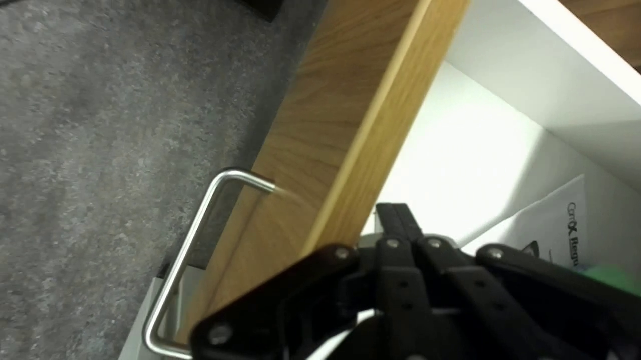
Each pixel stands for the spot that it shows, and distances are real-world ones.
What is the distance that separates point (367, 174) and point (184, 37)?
0.879 metres

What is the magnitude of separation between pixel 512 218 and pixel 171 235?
2.740 feet

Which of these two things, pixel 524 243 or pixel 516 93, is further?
pixel 524 243

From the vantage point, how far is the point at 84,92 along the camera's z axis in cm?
82.4

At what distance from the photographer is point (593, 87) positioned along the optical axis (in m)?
0.219

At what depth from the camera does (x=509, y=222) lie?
30.8 centimetres

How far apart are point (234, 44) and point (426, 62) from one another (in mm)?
870

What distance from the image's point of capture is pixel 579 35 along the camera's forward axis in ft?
0.633

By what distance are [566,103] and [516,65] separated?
1.98 inches

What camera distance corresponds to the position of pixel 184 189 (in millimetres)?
927

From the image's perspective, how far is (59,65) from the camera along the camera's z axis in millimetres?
798

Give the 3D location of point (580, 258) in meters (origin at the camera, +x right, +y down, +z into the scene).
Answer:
(0.244, 0.073, 0.346)

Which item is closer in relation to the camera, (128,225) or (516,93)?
(516,93)

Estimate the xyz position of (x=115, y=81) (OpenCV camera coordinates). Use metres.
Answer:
(-0.471, -0.227, 0.841)

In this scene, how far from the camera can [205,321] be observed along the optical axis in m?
0.091

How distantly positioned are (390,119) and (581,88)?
0.161m

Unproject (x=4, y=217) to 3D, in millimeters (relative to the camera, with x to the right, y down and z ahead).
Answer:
(-707, 83, 818)

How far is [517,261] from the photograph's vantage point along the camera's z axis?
115mm

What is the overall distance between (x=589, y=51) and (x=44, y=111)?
0.970 metres

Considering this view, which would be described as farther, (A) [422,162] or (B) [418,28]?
(A) [422,162]

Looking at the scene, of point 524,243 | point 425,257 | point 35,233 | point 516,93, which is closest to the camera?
point 425,257

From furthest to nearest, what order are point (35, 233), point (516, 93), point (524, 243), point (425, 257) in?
point (35, 233) > point (524, 243) > point (516, 93) > point (425, 257)

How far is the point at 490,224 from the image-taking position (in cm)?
30.3
